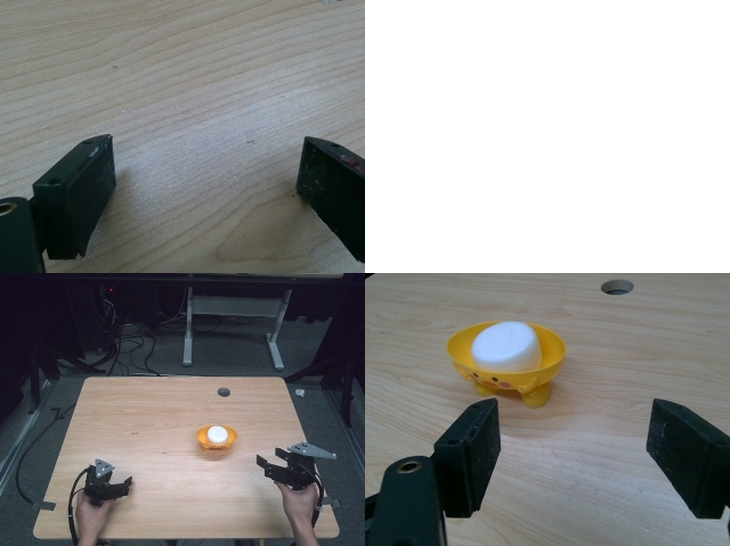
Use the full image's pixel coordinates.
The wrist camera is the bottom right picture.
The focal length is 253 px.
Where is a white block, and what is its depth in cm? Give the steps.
Position in the image: (507, 344)
Edges: (472, 346), (539, 346)
Size in pixels = 539 - 472 = 67 px
True size ≈ 6.3 cm
Depth = focal length × true size / size in pixels = 253 × 6.3 / 67 = 23.8 cm
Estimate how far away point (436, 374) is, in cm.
31.5
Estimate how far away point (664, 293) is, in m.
0.36
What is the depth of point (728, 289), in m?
0.35
